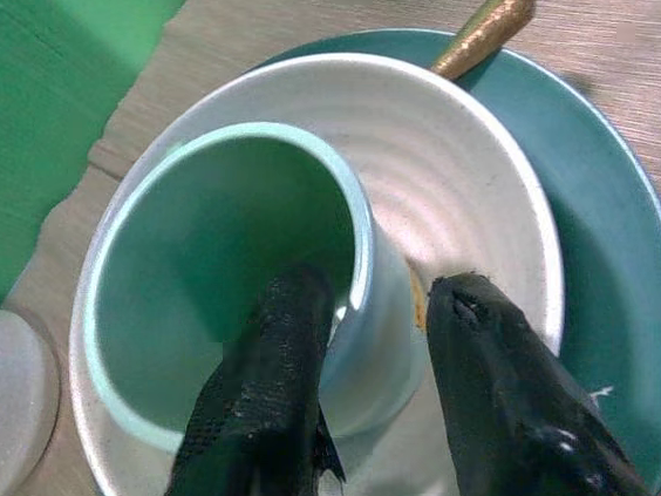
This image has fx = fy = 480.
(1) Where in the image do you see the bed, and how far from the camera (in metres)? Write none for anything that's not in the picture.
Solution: none
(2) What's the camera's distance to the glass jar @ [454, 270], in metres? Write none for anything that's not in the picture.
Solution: none
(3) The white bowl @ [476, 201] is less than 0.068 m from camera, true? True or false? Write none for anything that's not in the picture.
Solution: False.
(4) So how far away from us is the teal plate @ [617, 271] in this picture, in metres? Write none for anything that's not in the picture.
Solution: ~0.147 m.
